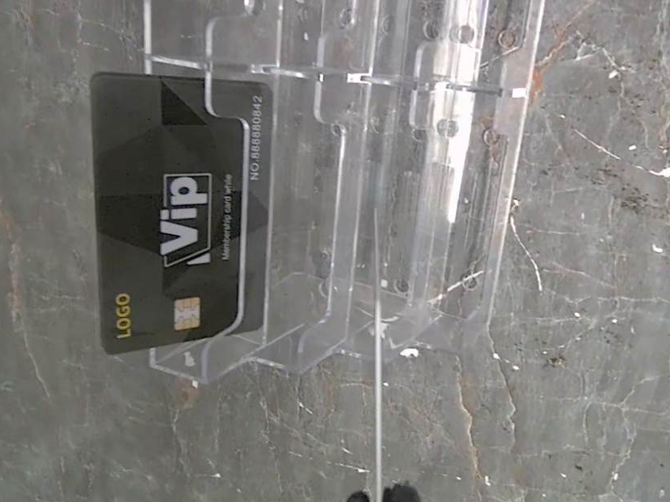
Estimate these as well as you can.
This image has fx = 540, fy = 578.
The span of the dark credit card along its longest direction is 3.3 inches.
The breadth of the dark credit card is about 2.1 inches.
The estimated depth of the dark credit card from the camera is 7.0 inches.
